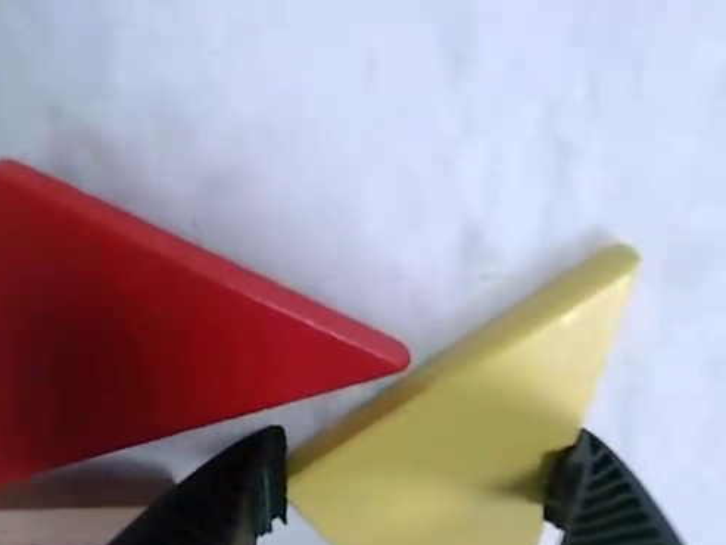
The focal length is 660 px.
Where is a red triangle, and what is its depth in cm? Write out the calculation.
Position in the image: (99, 335)
Opposite edges: (89, 196), (158, 436)
Size in pixels = sqrt((158 - 89)^2 + (436 - 196)^2) = 250 px
Actual size: about 4.1 cm
Distance from the camera = focal length * actual size / size in pixels = 660 * 4.1 / 250 = 10.8 cm
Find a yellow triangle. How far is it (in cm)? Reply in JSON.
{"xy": [420, 489], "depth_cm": 12.1}
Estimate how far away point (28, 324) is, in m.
0.105
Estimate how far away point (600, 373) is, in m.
0.111
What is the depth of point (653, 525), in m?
0.097
